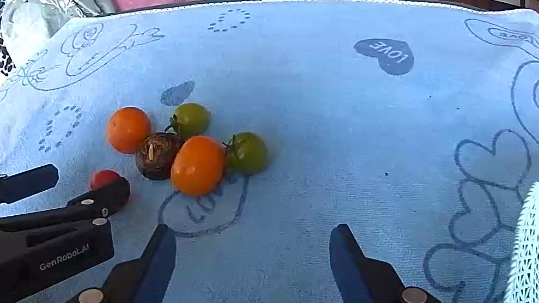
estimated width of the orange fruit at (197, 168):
3.4 centimetres
